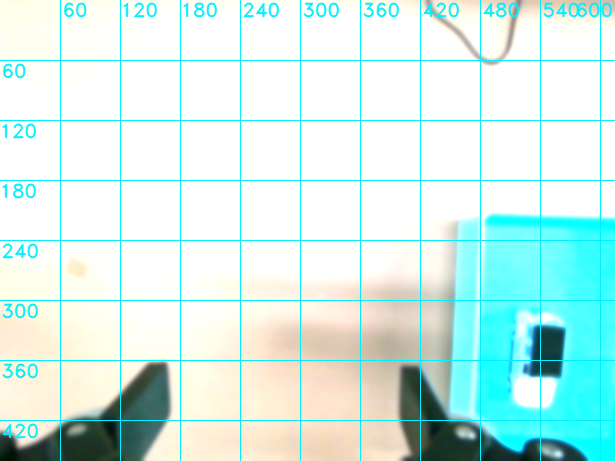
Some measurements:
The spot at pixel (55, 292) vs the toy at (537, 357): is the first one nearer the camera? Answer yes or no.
no
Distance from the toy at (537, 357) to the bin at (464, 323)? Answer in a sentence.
It comes to 99 millimeters.
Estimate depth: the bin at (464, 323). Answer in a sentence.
It's 491 millimeters away.
